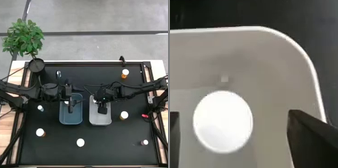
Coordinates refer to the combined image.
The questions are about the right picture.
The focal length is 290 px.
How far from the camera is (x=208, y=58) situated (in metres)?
0.141

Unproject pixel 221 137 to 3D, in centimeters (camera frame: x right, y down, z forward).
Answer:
(-1.4, 2.3, 12.5)

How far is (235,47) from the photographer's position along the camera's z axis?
0.134 metres

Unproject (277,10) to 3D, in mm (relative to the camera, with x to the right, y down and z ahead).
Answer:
(17, -55, 220)

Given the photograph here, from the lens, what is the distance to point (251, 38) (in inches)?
5.01

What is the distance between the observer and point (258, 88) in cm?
15.9

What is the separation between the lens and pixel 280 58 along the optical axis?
5.24 inches

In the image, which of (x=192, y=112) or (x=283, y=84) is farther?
(x=192, y=112)

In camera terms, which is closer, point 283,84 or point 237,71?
point 283,84

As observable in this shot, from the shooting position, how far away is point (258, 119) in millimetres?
169

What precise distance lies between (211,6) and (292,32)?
6.2 centimetres

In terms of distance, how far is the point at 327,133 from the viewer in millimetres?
87

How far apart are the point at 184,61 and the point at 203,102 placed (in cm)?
2.7

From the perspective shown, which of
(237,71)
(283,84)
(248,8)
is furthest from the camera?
(248,8)

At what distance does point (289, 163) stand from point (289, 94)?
34 mm

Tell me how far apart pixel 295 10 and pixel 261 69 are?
95 millimetres

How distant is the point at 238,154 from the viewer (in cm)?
18.6
